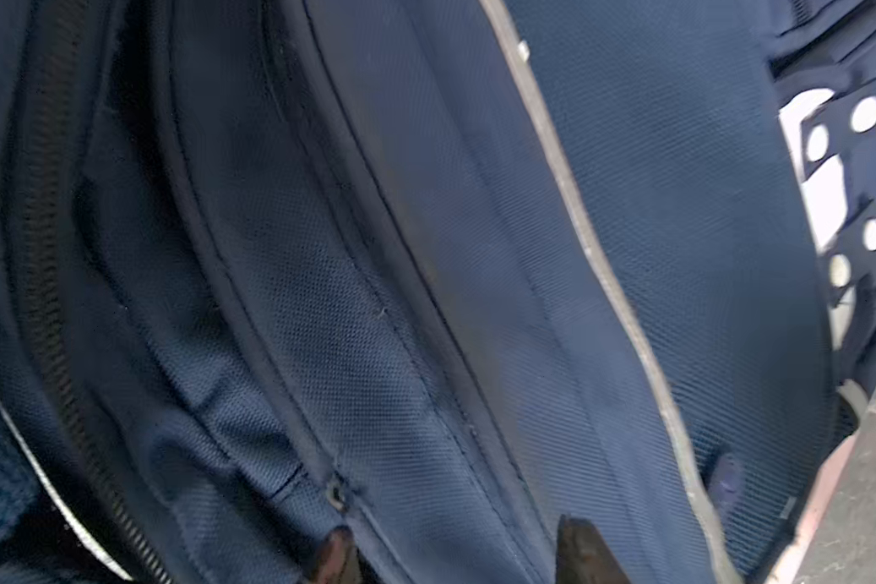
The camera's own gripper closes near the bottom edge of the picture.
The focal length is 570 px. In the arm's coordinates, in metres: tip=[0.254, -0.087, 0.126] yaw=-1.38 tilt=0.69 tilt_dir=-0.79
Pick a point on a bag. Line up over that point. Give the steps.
Bag: pixel (426, 103)
Spot straight below the gripper: (340, 452)
Error right in the image ≈ 0.021 m
Error up in the image ≈ 0.076 m
Image right, in the arm's axes = (cos(yaw), sin(yaw)) = (cos(-1.38), sin(-1.38)) = (0.190, -0.982)
Image up, in the arm's axes = (-sin(yaw), cos(yaw)) = (0.982, 0.190)
Move = error right · image right + error up · image up = 0.021 · (0.190, -0.982) + 0.076 · (0.982, 0.190) = (0.079, -0.006) m
New position = tip + move = (0.254, -0.087) + (0.079, -0.006) = (0.333, -0.093) m
Length of the move = √(0.079² + (-0.006)²) = 0.079 m
Lined up before the move (within 0.02 m)? 0.079 ≥ 0.02, so no
